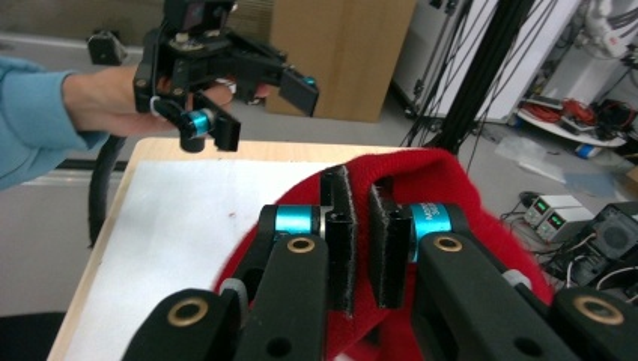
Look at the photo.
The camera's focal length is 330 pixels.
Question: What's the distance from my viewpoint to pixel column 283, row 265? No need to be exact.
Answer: 6 cm.

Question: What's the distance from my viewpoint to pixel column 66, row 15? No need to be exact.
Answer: 213 cm.

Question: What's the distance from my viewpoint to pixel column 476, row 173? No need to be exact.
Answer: 201 cm.

